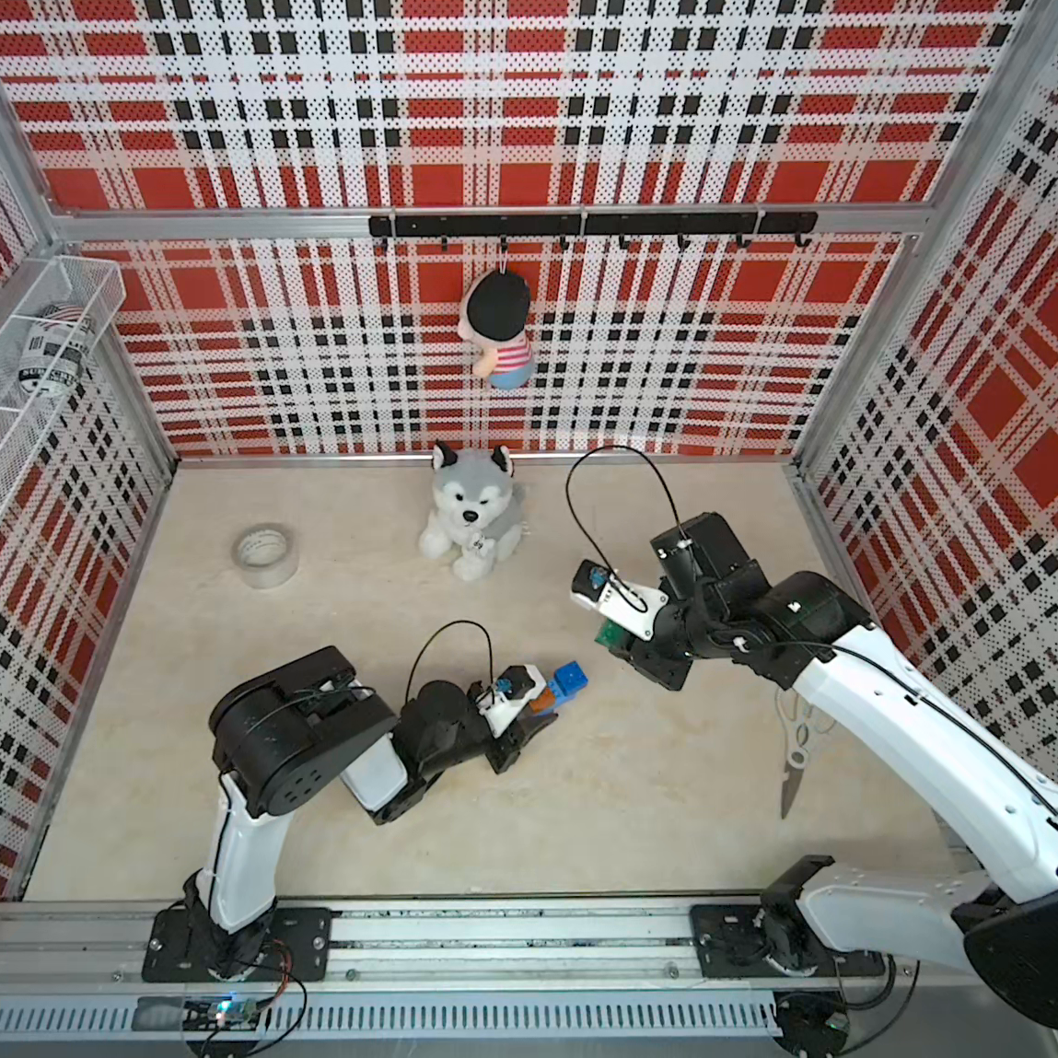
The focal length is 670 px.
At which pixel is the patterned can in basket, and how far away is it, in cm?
(59, 342), 79.1 cm
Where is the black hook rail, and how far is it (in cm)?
(740, 225), 90.1 cm
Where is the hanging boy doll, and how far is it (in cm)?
(495, 309), 94.4 cm
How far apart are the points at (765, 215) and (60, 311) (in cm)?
91.0
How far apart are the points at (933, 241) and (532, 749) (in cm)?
86.8
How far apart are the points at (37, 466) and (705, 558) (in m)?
0.86
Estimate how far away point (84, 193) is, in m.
0.89
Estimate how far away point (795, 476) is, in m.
1.24
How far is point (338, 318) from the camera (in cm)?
106.2
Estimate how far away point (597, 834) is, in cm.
82.9
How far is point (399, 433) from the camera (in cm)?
126.8
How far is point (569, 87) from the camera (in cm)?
80.2
